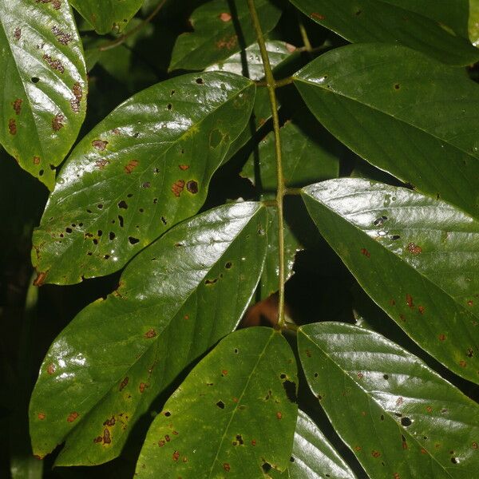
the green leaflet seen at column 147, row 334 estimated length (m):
0.13
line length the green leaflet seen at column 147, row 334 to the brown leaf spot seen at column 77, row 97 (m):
0.10
